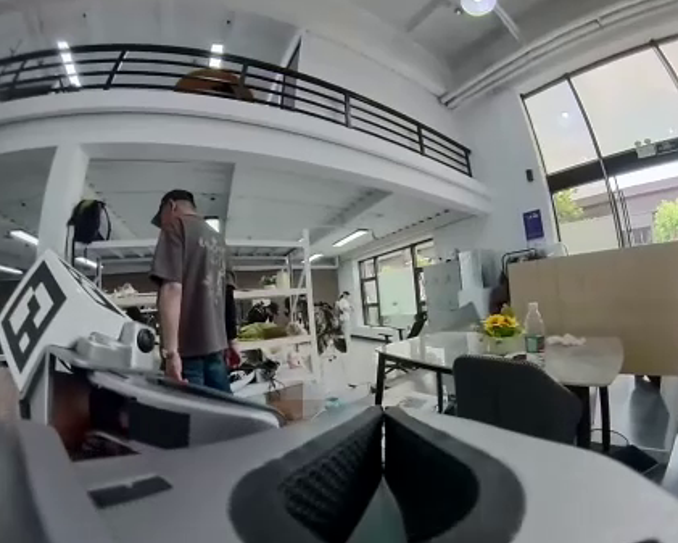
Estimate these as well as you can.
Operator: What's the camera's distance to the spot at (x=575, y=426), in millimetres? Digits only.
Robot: 424
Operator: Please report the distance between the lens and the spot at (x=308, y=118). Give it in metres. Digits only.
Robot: 2.275
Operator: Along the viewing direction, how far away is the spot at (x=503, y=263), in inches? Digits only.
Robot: 138.2
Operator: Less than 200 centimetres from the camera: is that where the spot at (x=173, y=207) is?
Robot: Yes.
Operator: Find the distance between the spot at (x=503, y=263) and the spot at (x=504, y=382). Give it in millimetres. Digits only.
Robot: 3749
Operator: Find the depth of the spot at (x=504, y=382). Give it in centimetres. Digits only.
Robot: 56.7
